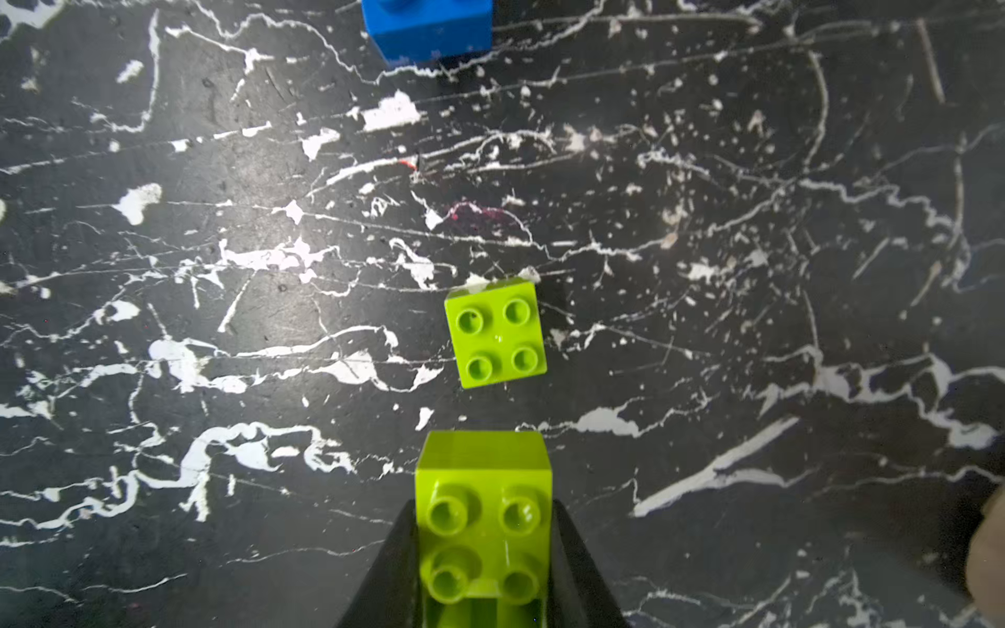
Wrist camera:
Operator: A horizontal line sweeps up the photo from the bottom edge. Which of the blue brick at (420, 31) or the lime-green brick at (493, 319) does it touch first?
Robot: the lime-green brick
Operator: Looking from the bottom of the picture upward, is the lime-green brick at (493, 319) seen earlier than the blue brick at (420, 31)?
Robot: yes
